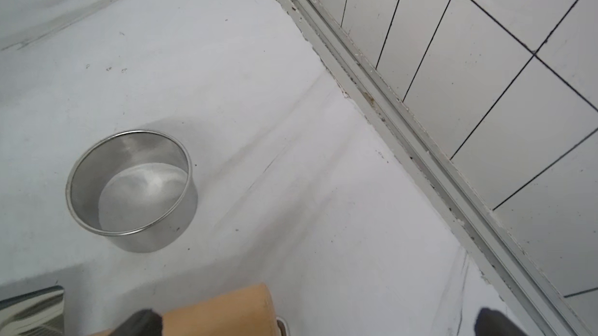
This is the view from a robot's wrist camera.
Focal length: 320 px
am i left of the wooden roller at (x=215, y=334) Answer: no
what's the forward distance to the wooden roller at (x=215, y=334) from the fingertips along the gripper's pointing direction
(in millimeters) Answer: around 36mm
